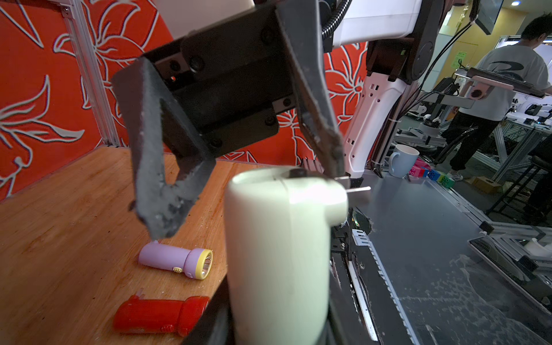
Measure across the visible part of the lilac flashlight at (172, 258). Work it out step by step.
True span ~ 12.5 cm
Opposite edges: (139, 253), (210, 265)
Span in the image = sqrt((210 - 139)**2 + (265 - 253)**2) = 72 px
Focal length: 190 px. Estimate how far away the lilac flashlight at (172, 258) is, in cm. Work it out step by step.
Depth = focal length * true span / span in the image = 190 * 12.5 / 72 = 33.0 cm
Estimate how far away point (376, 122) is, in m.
0.367
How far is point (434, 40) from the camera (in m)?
0.308
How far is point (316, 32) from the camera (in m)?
0.087
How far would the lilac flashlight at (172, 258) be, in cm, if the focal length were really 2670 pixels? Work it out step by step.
Depth = focal length * true span / span in the image = 2670 * 12.5 / 72 = 463.5 cm
